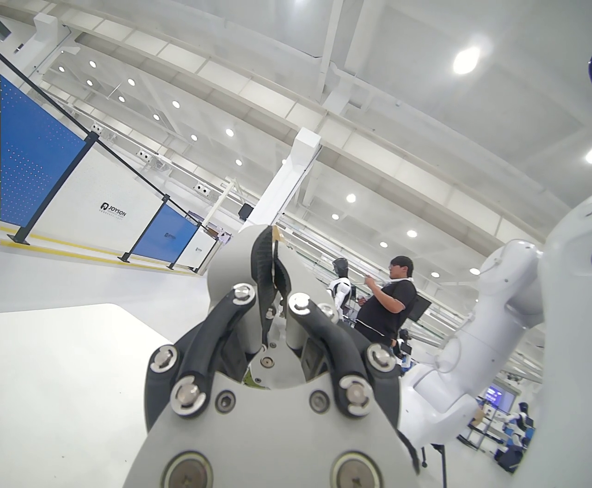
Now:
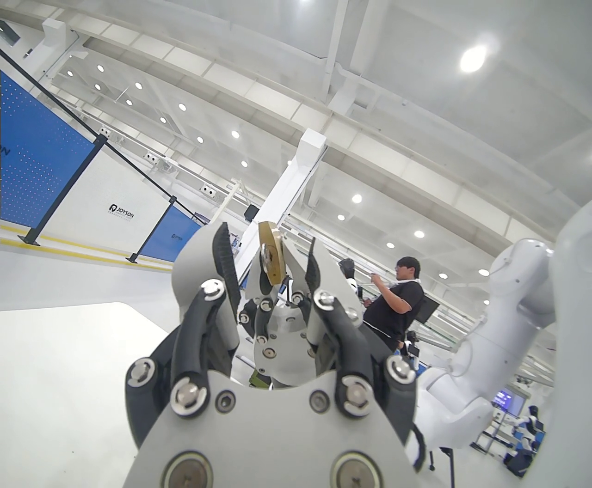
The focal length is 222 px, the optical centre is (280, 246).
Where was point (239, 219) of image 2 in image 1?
[233, 218]
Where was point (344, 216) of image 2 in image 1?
[338, 215]
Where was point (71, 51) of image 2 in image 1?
[63, 47]
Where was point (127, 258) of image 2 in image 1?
[120, 257]
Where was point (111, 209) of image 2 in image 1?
[102, 207]
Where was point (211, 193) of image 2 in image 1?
[205, 191]
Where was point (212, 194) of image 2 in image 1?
[205, 193]
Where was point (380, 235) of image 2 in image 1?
[374, 234]
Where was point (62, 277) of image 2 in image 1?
[52, 276]
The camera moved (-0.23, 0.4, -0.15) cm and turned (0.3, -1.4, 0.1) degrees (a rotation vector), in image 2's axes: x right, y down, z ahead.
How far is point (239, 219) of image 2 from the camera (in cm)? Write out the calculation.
Match in image 1: (233, 218)
Lens distortion: small
Without the rotation = (233, 218) rotated by (-0.3, 1.4, -0.1) degrees = (239, 219)
Shift in x = 239 − 239 = 0 px, too small to triangulate
Depth ≈ 665.8 cm
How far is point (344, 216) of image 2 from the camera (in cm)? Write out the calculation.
Match in image 1: (338, 215)
Lens distortion: small
Without the rotation = (338, 215) rotated by (-0.3, 1.4, -0.1) degrees = (344, 216)
Shift in x = 344 − 344 = 0 px, too small to triangulate
Depth ≈ 651.8 cm
